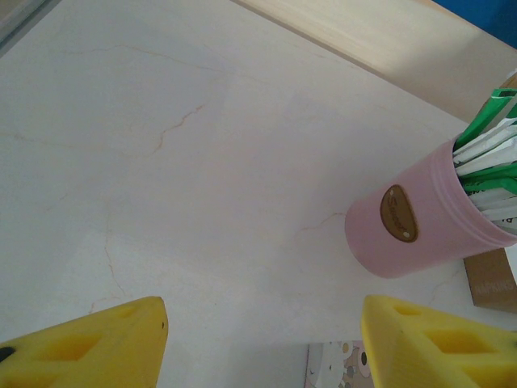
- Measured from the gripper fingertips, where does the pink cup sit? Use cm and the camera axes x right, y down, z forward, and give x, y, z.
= 14.3, -0.9, 19.2
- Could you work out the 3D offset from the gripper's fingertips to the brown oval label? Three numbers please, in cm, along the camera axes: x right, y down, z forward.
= 13.2, -1.3, 21.0
